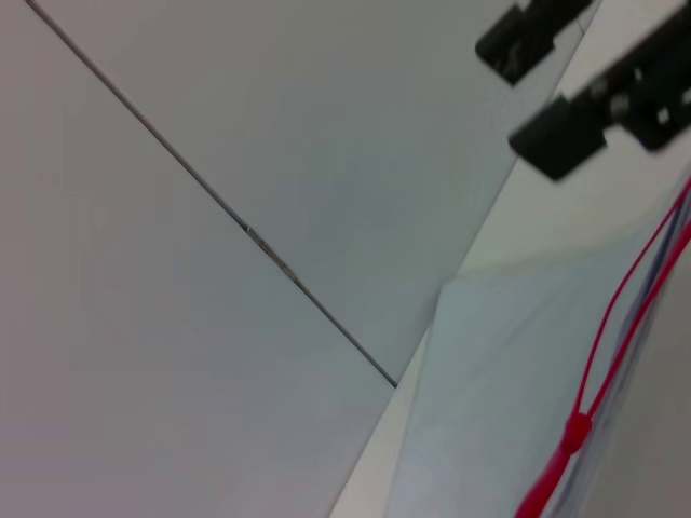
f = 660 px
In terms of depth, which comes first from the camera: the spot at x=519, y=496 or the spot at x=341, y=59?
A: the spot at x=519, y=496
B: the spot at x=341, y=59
A
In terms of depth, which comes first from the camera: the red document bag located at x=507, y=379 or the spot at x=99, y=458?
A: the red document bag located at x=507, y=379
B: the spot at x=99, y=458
B
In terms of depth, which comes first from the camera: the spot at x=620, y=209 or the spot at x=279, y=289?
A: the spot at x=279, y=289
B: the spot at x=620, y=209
A
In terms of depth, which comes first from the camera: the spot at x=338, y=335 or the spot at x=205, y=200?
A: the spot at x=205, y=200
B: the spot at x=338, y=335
A
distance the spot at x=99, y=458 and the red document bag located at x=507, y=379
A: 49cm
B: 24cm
B
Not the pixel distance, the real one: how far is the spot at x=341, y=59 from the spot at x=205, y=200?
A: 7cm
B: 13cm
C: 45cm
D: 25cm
B
